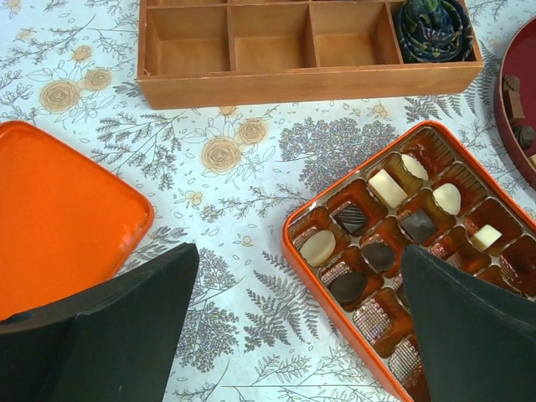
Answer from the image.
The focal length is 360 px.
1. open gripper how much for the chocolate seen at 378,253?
It measures about 1.0 in.
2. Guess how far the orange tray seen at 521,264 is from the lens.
Close to 13.0 in.
